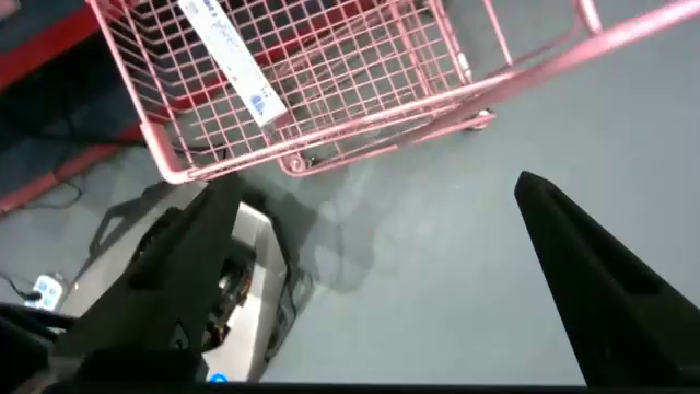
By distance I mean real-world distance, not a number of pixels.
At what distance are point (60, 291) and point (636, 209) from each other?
1845mm

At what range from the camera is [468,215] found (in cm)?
108.1

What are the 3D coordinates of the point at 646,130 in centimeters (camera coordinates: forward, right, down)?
(102.0, 86.5, -20.1)

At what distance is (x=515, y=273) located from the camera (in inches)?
43.36

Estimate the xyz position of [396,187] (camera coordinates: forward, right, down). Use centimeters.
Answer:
(108.7, 14.6, -3.6)

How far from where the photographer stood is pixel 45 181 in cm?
113.5

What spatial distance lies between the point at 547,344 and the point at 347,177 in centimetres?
83.4

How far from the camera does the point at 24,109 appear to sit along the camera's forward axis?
106.3cm

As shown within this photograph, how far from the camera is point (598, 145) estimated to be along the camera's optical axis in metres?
1.034

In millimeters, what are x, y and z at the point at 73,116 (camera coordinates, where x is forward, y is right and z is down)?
(1065, -831, -253)

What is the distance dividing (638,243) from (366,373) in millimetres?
931

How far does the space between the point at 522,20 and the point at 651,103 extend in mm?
440

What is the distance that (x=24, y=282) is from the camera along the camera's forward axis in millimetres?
1255

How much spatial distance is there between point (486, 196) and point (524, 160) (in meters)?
0.154

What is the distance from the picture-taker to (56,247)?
1.225m

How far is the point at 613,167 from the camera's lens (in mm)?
1038

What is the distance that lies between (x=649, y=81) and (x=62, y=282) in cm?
195.6

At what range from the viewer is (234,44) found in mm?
448

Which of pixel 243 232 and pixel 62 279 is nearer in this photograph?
pixel 243 232
